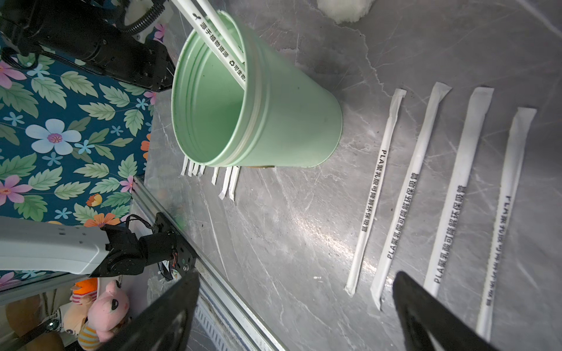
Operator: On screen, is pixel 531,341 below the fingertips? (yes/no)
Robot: Yes.
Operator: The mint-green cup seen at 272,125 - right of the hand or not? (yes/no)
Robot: No.
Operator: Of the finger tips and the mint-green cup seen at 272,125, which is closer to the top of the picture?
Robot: The mint-green cup seen at 272,125.
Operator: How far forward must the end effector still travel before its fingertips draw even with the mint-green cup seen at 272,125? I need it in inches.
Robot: 3.3
